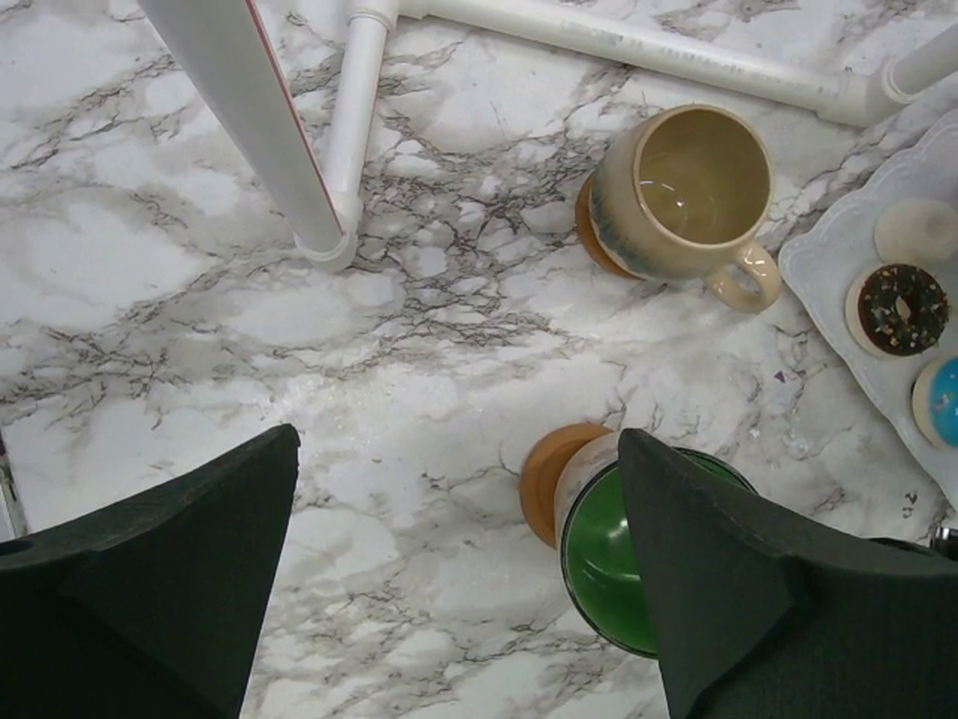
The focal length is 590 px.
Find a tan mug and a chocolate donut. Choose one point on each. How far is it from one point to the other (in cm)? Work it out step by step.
Tan mug: at (674, 202), depth ≈ 40.0 cm
Chocolate donut: at (895, 306), depth ≈ 40.8 cm
Offset across the image ≈ 17.4 cm
Depth offset = 40.8 - 40.0 = 0.8 cm
Straight-line distance = sqrt(offset across the image^2 + depth offset^2) = sqrt(17.4^2 + 0.8^2) = 17.4 cm
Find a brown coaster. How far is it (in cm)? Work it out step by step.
Position in the image: (550, 456)
Edges: (529, 526), (578, 425)
Size in pixels = sqrt((578 - 529)^2 + (526 - 425)^2) = 112 px
True size ≈ 7.6 cm
Distance from the camera = focal length * true size / size in pixels = 590 * 7.6 / 112 = 40.0 cm
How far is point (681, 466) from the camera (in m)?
0.113
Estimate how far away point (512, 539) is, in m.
0.400
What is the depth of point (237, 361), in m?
0.387
